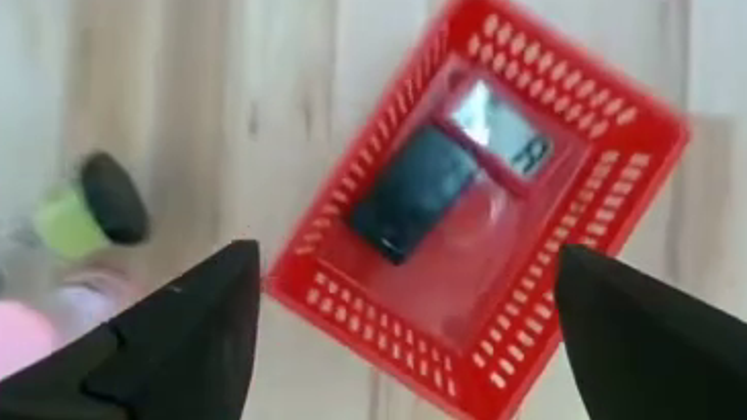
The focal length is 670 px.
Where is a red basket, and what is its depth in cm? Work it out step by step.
Position in the image: (471, 378)
Opposite edges: (375, 366), (580, 49)
Span in pixels = sqrt((580 - 375)^2 + (366 - 49)^2) = 378 px
Real span ≈ 15.2 cm
Depth = focal length * real span / span in pixels = 670 * 15.2 / 378 = 26.9 cm
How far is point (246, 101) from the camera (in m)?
0.325
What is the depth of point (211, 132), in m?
0.324
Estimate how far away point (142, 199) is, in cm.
32.2
